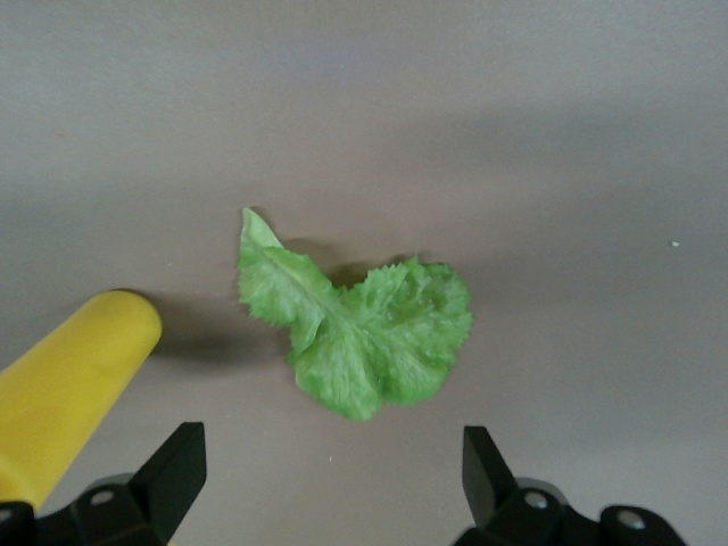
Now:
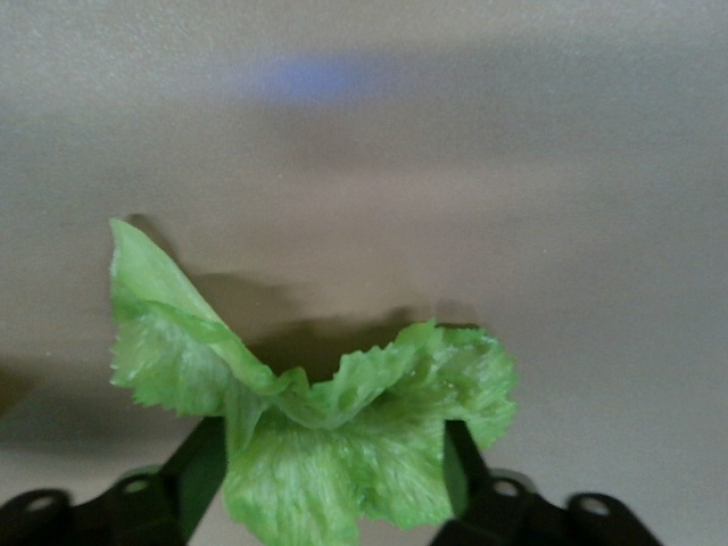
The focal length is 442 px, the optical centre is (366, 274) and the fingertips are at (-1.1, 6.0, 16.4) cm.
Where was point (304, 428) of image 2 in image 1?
[346, 329]
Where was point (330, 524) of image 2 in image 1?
[363, 391]
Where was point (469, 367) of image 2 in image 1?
[440, 288]
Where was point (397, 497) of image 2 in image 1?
[403, 374]
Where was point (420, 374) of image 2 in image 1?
[412, 294]
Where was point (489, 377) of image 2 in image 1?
[452, 293]
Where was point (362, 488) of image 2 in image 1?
[380, 377]
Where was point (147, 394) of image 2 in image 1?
[256, 309]
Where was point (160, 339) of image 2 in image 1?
[264, 277]
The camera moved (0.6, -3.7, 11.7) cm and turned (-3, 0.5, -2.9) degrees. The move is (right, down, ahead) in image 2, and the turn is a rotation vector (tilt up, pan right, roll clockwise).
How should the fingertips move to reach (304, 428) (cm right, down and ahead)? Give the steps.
In image 1: (346, 329)
Lens distortion: small
Without the rotation = (346, 329) rotated by (3, -0.5, 2.9) degrees = (340, 304)
Shift in y = 304 - 428 = -124 px
Pixels from centre = 304 - 274 = 30 px
Depth = (focal length · move down - pixels from centre · move ahead) / shift = (442 · (-3.7) - 30 · 11.7) / (-124) = (-1635.4 - 351) / (-124) = -1986.4 / (-124) = 16.0 cm
Right of the camera = (x - centre x) · depth / focal length = (304 - 366) · 16.0 / 442 = -2.2 cm
Down from the camera = (y - centre y) · depth / focal length = (428 - 274) · 16.0 / 442 = 5.6 cm
Offset = (right, down, depth) - fingertips = (-2.2, 5.6, 16.0) - (-1.1, 6.0, 16.4) = (-1.1, -0.4, -0.4) cm
Is that point where the fingertips would close? yes
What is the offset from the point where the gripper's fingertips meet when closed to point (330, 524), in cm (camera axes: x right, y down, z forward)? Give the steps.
In image 1: (363, 391)
Lens distortion: small
Without the rotation = (363, 391) rotated by (3, -0.5, 2.9) degrees = (354, 366)
Shift in y = 366 - 524 = -158 px
Pixels from centre = 366 - 274 = 92 px
Depth = (focal length · move down - pixels from centre · move ahead) / shift = (442 · (-3.7) - 92 · 11.7) / (-158) = (-1635.4 - 1076.4) / (-158) = -2711.8 / (-158) = 17.2 cm
Right of the camera = (x - centre x) · depth / focal length = (330 - 366) · 17.2 / 442 = -1.4 cm
Down from the camera = (y - centre y) · depth / focal length = (524 - 274) · 17.2 / 442 = 9.7 cm
Offset = (right, down, depth) - fingertips = (-1.4, 9.7, 17.2) - (-1.1, 6.0, 16.4) = (-0.3, 3.7, 0.8) cm
Is that point where the fingertips would close? no
